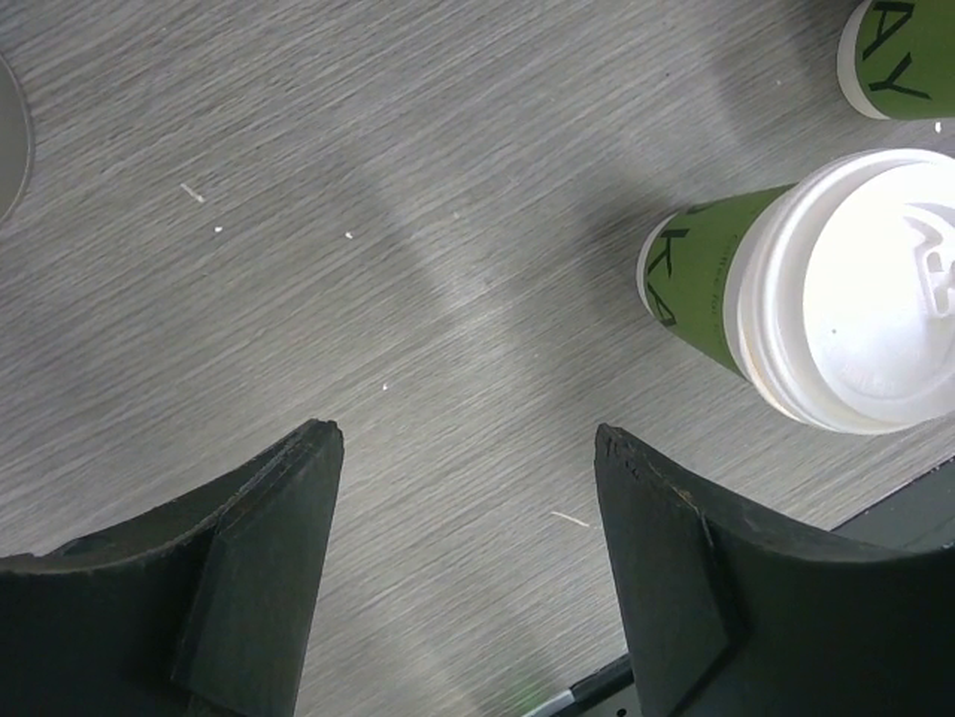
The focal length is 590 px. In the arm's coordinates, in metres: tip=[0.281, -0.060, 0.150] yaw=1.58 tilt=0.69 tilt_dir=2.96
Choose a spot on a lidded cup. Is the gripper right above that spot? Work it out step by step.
Lidded cup: pixel (866, 292)
Going straight down, the gripper lands at: (424, 341)
Offset right in the image ≈ 0.125 m
Offset up in the image ≈ 0.034 m
Image right, in the arm's axes = (cos(yaw), sin(yaw)) = (cos(1.58), sin(1.58)) = (-0.009, 1.000)
Image up, in the arm's axes = (-sin(yaw), cos(yaw)) = (-1.000, -0.009)
Move = offset right × image right + offset up × image up = 0.125 × (-0.009, 1.000) + 0.034 × (-1.000, -0.009) = (-0.035, 0.125) m
Goal = tip + move = (0.281, -0.060) + (-0.035, 0.125) = (0.246, 0.065) m
Length of the move = √((-0.035)² + 0.125²) = 0.130 m
Lined up (within 0.02 m)? 0.130 ≥ 0.02, so no
